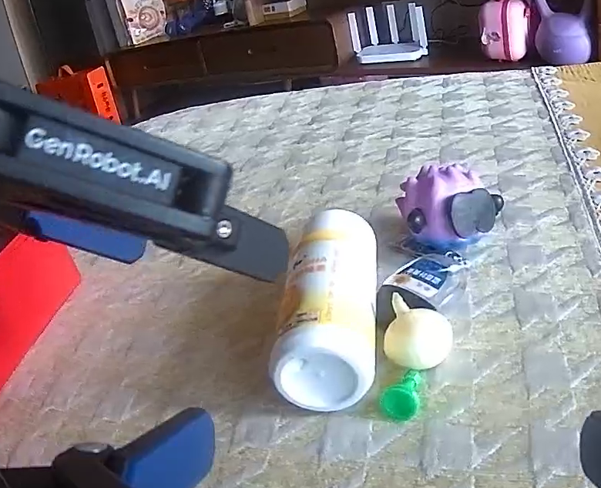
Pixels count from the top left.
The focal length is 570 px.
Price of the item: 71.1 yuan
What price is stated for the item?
71.1 yuan

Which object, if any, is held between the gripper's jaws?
Nothing is held

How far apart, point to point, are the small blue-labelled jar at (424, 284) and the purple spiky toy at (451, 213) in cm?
Close to 4.5 cm.

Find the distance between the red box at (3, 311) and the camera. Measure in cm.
33.5 cm from the camera.

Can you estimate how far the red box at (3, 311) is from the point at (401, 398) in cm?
roughly 25.9 cm

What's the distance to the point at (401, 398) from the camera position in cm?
About 23.1 cm.

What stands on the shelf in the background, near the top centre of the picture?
It is a white router with several upright antennas.

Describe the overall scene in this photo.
A gripper reaches over a table covered with a pale patterned cloth, where a white bottle lies on its side beside a few small colourful items. Behind the table is a dark wooden cabinet with various household things on it.

